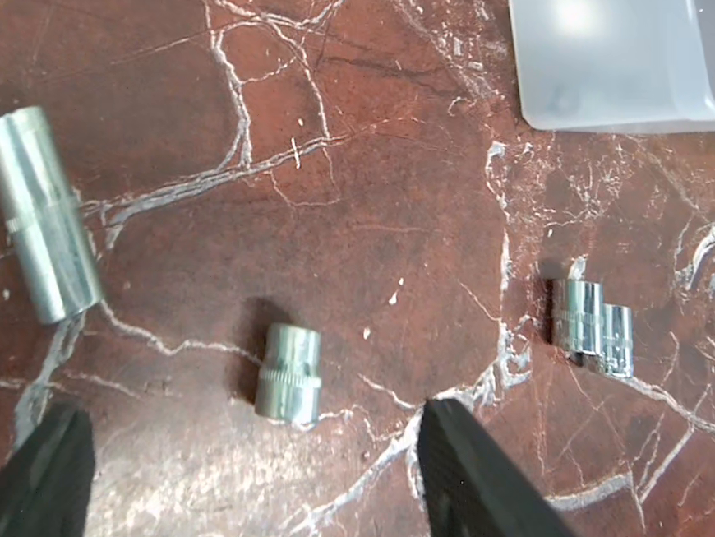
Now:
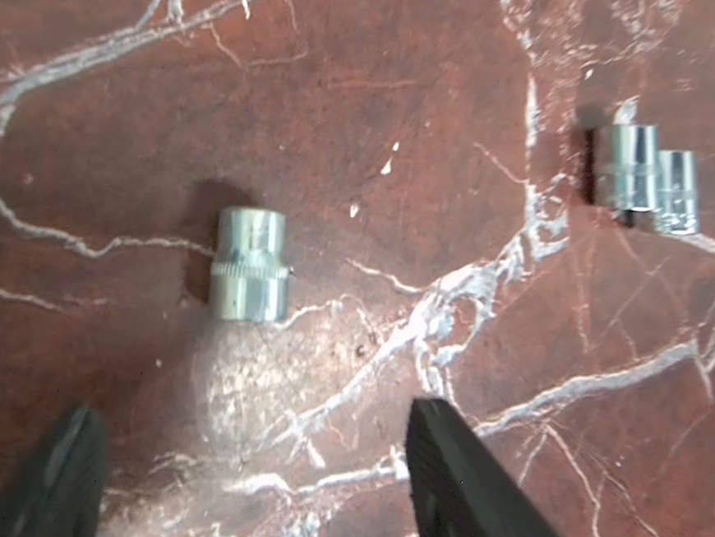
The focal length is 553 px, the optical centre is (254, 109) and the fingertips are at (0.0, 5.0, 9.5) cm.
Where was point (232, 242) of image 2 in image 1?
[278, 353]
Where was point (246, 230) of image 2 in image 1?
[290, 344]
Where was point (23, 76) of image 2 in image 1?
[132, 202]
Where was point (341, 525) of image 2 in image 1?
out of view
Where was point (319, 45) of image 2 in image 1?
[348, 193]
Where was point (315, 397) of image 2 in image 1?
[327, 494]
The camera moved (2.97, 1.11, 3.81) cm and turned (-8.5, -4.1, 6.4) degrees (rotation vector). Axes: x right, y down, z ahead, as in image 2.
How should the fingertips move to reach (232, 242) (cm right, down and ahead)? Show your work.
In image 1: (278, 353)
Lens distortion: small
With the camera's turn undone = (278, 353) rotated by (8.5, 4.1, -6.4) degrees = (337, 256)
Disparity in x = 337 − 232 = 105 px
Pixels from centre = 337 − 254 = 83 px
Depth = (focal length × move right − pixels from centre × move ahead) / disparity = (553 × 2.97 − 83 × 3.81) / 105 = (1642.41 − 316.23) / 105 = 1326.18 / 105 = 12.6 cm
Right of the camera ≈ -0.5 cm
Down from the camera ≈ 2.8 cm
From the fingertips = (right, down, depth) − fingertips = (-0.5, 2.8, 12.6) − (0.0, 5.0, 9.5) = (-0.5, -2.2, 3.1) cm
Would the fingertips close on that exact spot? no
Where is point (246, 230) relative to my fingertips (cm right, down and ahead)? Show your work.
In image 1: (290, 344)
Lens distortion: small
With the camera's turn undone = (290, 344) rotated by (8.5, 4.1, -6.4) degrees = (348, 247)
Disparity in x = 348 − 246 = 102 px
Pixels from centre = 348 − 254 = 94 px
Depth = (focal length × move right − pixels from centre × move ahead) / disparity = (553 × 2.97 − 94 × 3.81) / 102 = (1642.41 − 358.14) / 102 = 1284.27 / 102 = 12.6 cm
Right of the camera = (x − centre x) × depth / focal length = (246 − 254) × 12.6 / 553 = -0.2 cm
Down from the camera = (y − centre y) × depth / focal length = (230 − 109) × 12.6 / 553 = 2.8 cm
From the fingertips = (right, down, depth) − fingertips = (-0.2, 2.8, 12.6) − (0.0, 5.0, 9.5) = (-0.2, -2.2, 3.1) cm
Would the fingertips close on that exact spot? no
